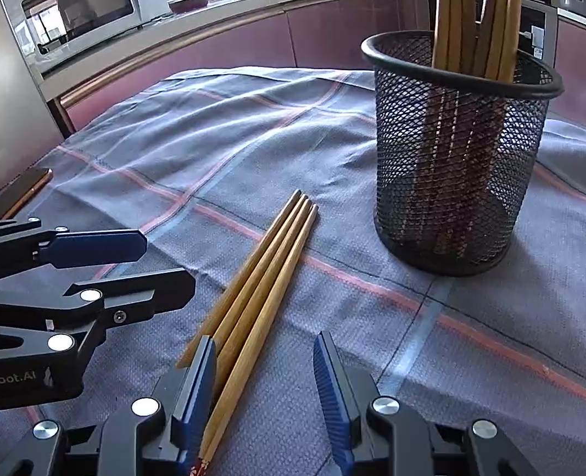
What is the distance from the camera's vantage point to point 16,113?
1.203 feet

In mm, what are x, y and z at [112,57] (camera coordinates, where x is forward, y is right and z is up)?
(541, -353, 375)

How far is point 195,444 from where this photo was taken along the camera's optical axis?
7.1 cm

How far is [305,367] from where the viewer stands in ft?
0.43

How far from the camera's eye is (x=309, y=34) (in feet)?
3.32

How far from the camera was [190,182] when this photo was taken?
0.24 meters

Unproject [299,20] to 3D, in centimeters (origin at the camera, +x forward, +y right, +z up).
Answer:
(94.8, 3.7, 72.2)

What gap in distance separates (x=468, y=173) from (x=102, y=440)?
0.14 metres

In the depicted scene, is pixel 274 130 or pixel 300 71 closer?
pixel 274 130

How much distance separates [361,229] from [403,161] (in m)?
0.06

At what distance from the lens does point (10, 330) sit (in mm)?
66

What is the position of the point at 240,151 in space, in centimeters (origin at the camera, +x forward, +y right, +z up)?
(25.4, -4.0, 6.7)

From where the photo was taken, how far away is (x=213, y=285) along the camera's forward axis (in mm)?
169

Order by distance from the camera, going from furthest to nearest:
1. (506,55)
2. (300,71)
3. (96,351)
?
(300,71) → (96,351) → (506,55)

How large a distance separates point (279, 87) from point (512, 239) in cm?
27.4

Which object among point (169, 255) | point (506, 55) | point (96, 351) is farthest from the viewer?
point (169, 255)

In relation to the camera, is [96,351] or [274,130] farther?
[274,130]

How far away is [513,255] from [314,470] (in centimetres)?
14.5

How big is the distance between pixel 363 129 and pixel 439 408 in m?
0.21

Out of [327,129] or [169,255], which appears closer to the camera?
[169,255]

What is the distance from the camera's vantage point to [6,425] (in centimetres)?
11.3

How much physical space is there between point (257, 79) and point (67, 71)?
0.42 meters

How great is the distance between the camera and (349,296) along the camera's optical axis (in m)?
0.15
